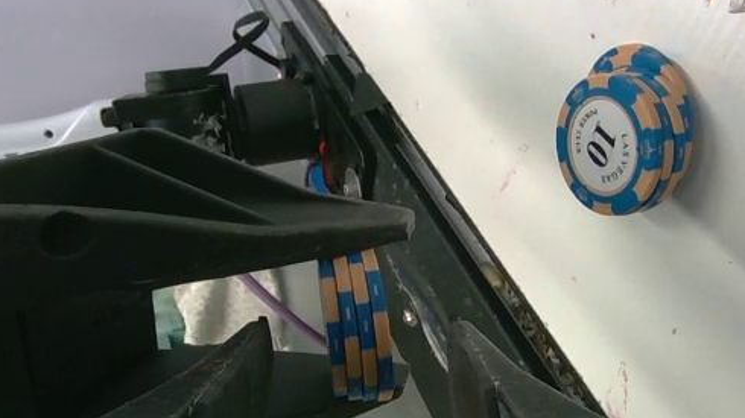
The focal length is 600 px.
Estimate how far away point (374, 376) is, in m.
0.139
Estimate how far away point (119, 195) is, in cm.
14.4
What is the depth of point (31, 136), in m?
0.380
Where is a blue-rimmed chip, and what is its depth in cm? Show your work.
Position in the image: (611, 136)
Opposite edges: (611, 73), (611, 213)
Span in the image = 213 - 73 = 140 px
Real span ≈ 3.9 cm
Depth = focal length · real span / span in the image = 600 · 3.9 / 140 = 16.7 cm
